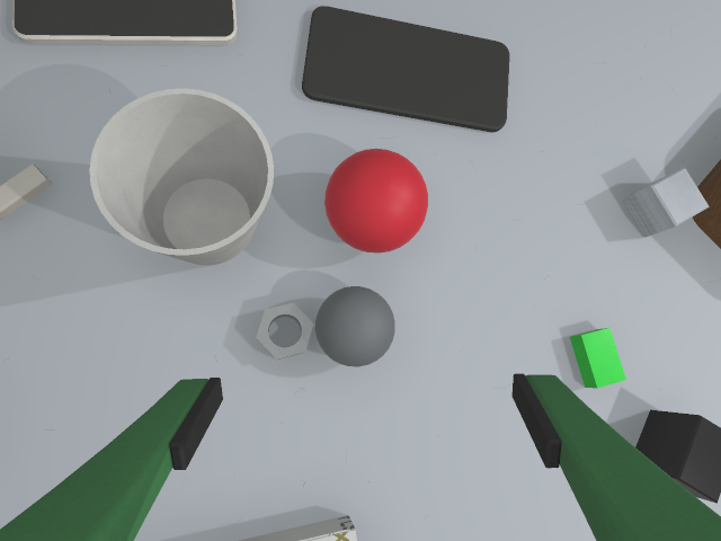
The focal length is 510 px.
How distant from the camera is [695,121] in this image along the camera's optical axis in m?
0.422

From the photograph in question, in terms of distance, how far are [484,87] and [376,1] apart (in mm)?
108

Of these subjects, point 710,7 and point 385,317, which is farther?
point 710,7

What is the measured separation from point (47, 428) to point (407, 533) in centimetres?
23.0

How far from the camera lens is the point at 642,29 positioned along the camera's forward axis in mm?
432

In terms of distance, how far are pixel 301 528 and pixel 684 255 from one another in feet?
1.136

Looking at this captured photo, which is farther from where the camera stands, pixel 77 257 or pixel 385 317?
pixel 77 257

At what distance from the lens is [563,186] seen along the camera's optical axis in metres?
0.391

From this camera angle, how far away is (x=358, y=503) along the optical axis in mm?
323

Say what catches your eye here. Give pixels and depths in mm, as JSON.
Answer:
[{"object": "cup", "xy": [183, 175], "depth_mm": 330}, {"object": "ball", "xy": [376, 201], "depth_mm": 295}, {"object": "phone", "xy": [406, 70], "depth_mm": 378}, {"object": "block", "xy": [597, 357], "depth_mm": 352}, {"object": "nut", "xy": [290, 313], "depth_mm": 322}, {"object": "plug", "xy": [21, 189], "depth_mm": 316}]

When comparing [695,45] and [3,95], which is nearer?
[3,95]

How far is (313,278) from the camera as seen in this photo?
346 millimetres

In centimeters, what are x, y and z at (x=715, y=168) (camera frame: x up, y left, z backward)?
(8.3, -28.8, -41.1)

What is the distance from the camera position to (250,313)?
33.5cm

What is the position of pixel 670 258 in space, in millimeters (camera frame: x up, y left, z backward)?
(9, -241, -394)

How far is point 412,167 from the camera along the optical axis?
0.311m

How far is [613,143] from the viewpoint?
1.330 ft

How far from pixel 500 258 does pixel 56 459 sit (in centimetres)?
31.5
